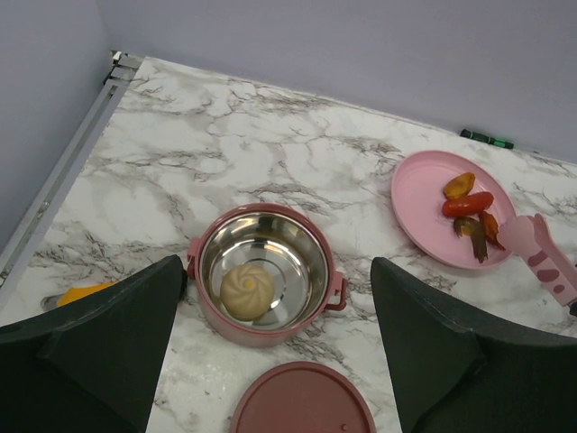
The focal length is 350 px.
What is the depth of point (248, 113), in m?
0.55
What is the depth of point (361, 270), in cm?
45.5
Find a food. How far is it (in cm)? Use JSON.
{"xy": [247, 288], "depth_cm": 37.1}
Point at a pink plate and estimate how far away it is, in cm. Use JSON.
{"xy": [424, 173], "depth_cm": 55.2}
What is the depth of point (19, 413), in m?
0.06
